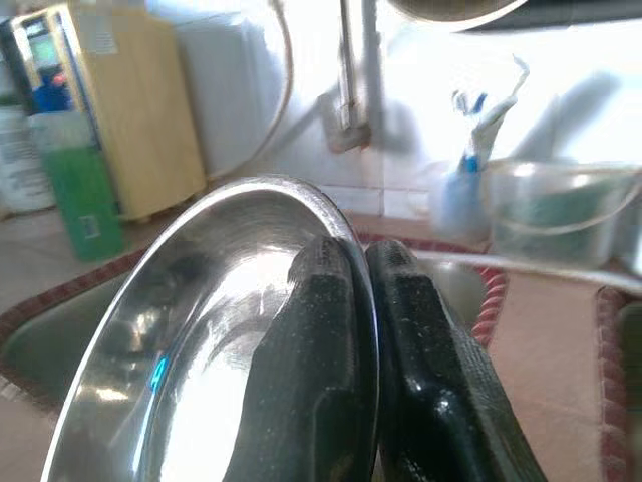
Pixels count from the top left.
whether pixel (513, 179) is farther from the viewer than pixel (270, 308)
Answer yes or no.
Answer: Yes.
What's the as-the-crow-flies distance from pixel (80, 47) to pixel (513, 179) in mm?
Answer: 507
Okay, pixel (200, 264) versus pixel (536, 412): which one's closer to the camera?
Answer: pixel (200, 264)
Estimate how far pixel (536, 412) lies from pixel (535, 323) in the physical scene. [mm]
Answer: 89
